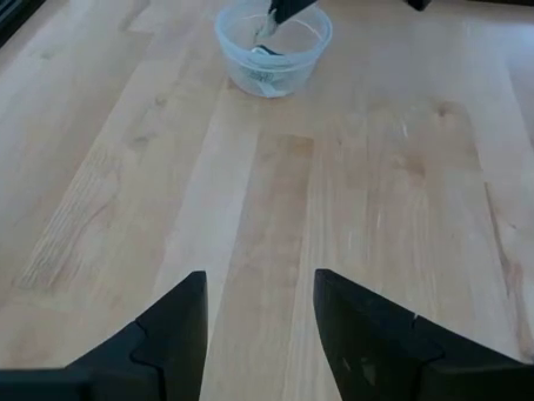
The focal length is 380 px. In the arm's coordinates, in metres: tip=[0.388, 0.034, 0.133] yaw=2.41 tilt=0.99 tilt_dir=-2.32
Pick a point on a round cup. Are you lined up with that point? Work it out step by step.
Round cup: at (271, 62)
Going straight down, the gripper lands at: (235, 389)
Offset right in the image ≈ 0.033 m
Offset up in the image ≈ 0.252 m
Image right, in the arm's axes = (cos(yaw), sin(yaw)) = (cos(2.41), sin(2.41)) = (-0.744, 0.668)
Image up, in the arm's axes = (-sin(yaw), cos(yaw)) = (-0.668, -0.744)
Move = offset right · image right + offset up · image up = 0.033 · (-0.744, 0.668) + 0.252 · (-0.668, -0.744) = (-0.193, -0.165) m
Goal = tip + move = (0.388, 0.034) + (-0.193, -0.165) = (0.195, -0.131) m
Distance to move = √((-0.193)² + (-0.165)²) = 0.254 m
Lined up (within 0.02 m)? 0.254 ≥ 0.02, so no
